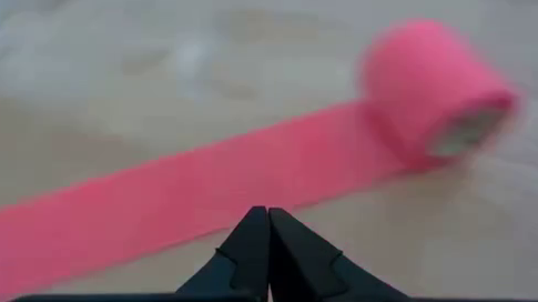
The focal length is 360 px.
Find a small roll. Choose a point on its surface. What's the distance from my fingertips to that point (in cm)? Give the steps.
Where the fingertips would meet: at (267, 219), depth ≈ 10.9 cm
Small roll: at (443, 100), depth ≈ 14.0 cm
Ahead = object depth - fingertip depth = 14.0 - 10.9 = 3.1 cm
Right of the fingertips ≈ 7.2 cm
Down from the fingertips ≈ -4.1 cm
Straight-line distance = sqrt(ahead^2 + right^2 + down^2) = sqrt(3.1^2 + 7.2^2 + (-4.1)^2) = 8.8 cm
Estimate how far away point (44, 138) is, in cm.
23.2
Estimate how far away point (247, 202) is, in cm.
17.6
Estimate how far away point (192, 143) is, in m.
0.204
